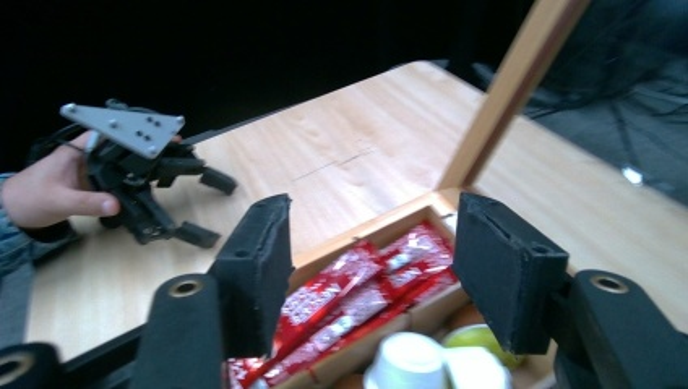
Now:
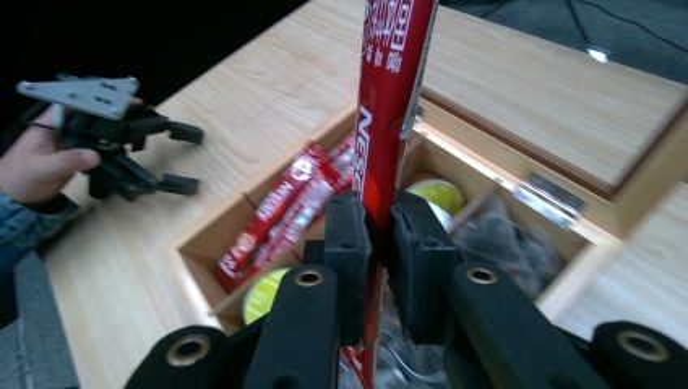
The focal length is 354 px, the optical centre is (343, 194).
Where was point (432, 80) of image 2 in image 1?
[496, 188]
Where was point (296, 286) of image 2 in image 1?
on the gripper
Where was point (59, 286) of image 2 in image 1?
[35, 315]
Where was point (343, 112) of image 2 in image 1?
[400, 212]
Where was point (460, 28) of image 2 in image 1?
[532, 139]
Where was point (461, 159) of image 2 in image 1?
hidden
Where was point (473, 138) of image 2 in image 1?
hidden
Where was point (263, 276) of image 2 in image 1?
out of view
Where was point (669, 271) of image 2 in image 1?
out of view
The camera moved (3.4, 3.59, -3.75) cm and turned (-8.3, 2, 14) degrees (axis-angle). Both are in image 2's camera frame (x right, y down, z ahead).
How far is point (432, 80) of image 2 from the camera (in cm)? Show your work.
Same point in image 1: (496, 188)
Lens distortion: small
Corrected for the turn = (496, 188) rotated by (8.3, -2, -14) degrees = (472, 101)
Parallax in x = 472 - 432 = 40 px
Pixels from centre = 472 - 343 = 129 px
Depth = (focal length * move right - pixels from centre * move ahead) / parallax = (354 * 3.4 - 129 * (-3.75)) / 40 = (1203.6 - (-483.75)) / 40 = 1687.35 / 40 = 42.2 cm
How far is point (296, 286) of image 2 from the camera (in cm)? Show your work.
Same point in image 1: it moves with the camera, so can't triangulate
Depth ~ 6.7 cm
